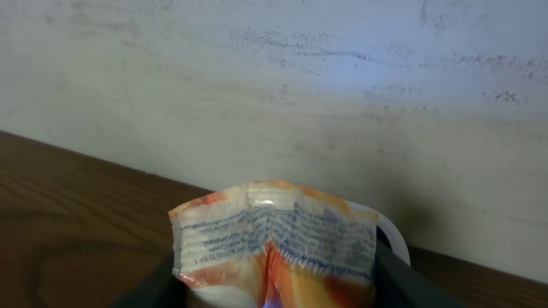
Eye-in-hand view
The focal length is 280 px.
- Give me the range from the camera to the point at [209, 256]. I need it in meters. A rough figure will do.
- 0.07 m
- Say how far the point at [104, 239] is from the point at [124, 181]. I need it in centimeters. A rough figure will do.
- 6 cm
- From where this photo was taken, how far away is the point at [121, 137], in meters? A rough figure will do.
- 0.25 m
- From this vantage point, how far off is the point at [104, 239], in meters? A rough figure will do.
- 0.22 m
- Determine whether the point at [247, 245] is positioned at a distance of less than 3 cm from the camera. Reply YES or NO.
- NO
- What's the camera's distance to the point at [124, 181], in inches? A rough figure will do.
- 10 in
